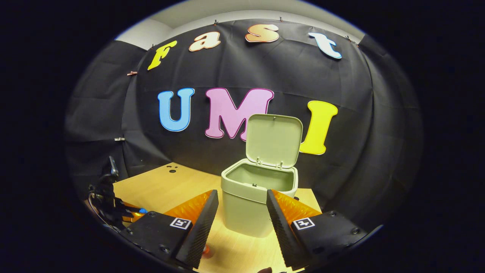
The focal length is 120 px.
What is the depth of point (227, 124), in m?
0.63
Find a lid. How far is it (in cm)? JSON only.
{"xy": [273, 132], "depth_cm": 40.3}
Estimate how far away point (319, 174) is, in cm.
58.5
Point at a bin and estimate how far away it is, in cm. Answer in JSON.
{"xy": [263, 171], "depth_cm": 45.3}
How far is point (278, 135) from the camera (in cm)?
40.0
